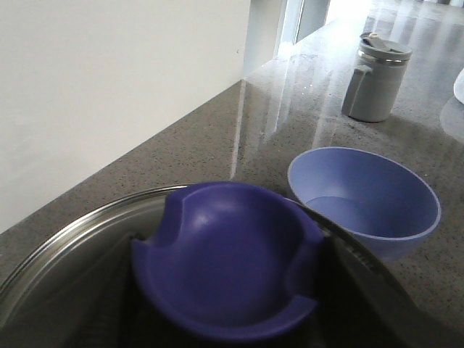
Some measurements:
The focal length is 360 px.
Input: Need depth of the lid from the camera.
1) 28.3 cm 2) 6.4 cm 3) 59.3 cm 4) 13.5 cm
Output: 3) 59.3 cm
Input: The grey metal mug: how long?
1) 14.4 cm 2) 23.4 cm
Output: 1) 14.4 cm
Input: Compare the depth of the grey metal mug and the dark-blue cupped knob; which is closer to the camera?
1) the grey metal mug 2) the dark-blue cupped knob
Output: 2) the dark-blue cupped knob
